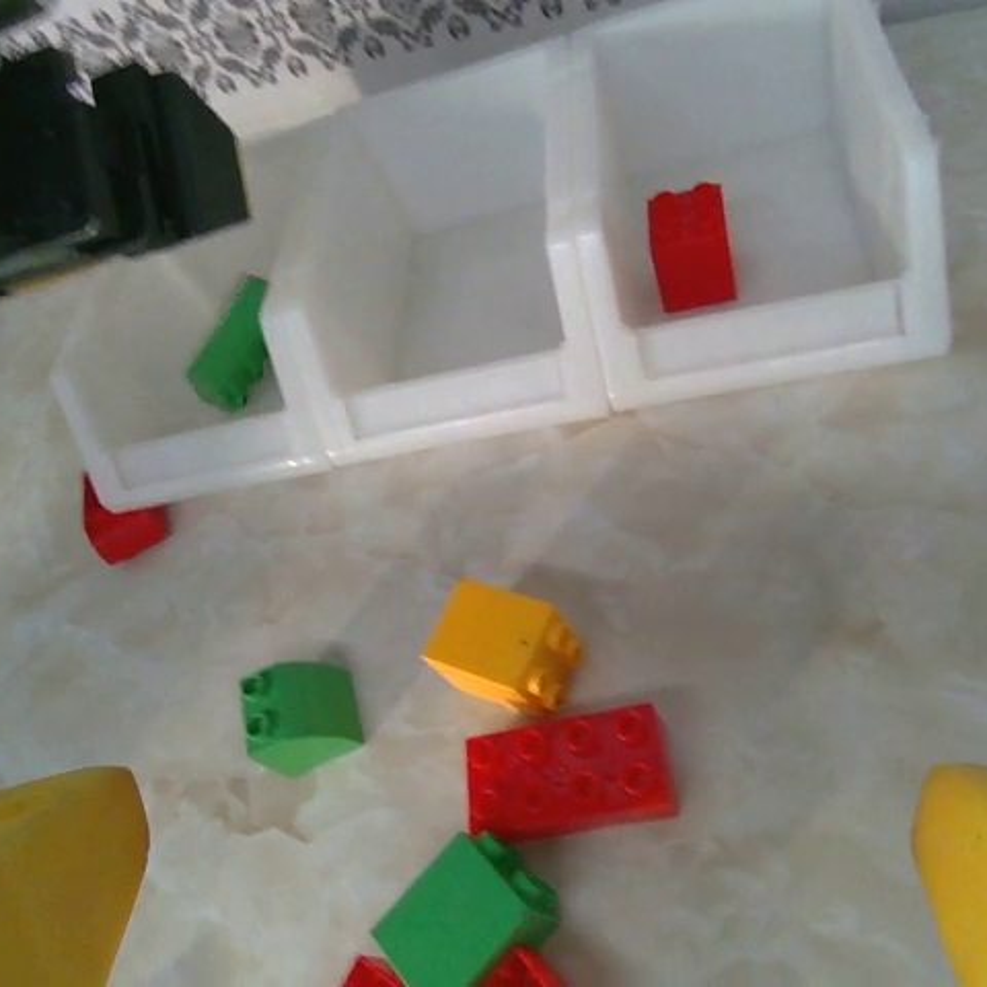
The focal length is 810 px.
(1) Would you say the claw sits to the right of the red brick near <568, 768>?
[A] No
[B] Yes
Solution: [A]
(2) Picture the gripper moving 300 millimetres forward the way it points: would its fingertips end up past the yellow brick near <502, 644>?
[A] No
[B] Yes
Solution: [B]
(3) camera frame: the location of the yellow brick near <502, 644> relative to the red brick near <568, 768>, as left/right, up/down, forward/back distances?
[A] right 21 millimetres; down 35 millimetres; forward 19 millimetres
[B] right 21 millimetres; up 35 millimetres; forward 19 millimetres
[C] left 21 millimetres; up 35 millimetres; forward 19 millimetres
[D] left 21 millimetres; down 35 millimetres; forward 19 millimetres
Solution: [C]
